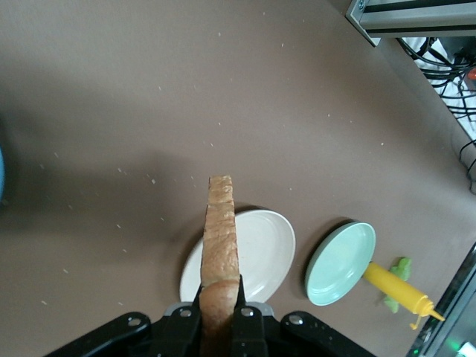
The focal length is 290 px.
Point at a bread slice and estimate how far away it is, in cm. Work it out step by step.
Pixel: (220, 269)
Edges: (202, 265), (238, 267)
Span in pixels = sqrt((238 - 202)**2 + (267 - 265)**2) = 36 px
Real span ~ 1.7 cm
Distance from the camera = focal length * real span / span in pixels = 290 * 1.7 / 36 = 13.7 cm
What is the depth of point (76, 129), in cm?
27.0
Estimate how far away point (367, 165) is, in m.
0.561
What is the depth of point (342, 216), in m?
0.581
